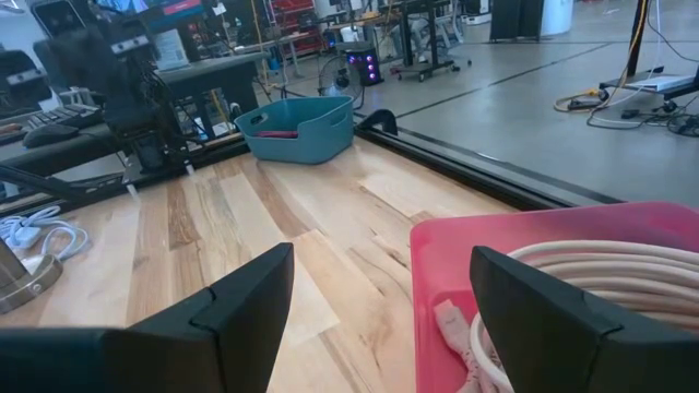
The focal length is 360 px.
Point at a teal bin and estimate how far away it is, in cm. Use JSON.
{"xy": [319, 138], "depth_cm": 57.5}
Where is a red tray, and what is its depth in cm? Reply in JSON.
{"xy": [653, 223], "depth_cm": 24.2}
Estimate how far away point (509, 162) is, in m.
2.406
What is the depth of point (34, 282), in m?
0.407
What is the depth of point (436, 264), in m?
0.286
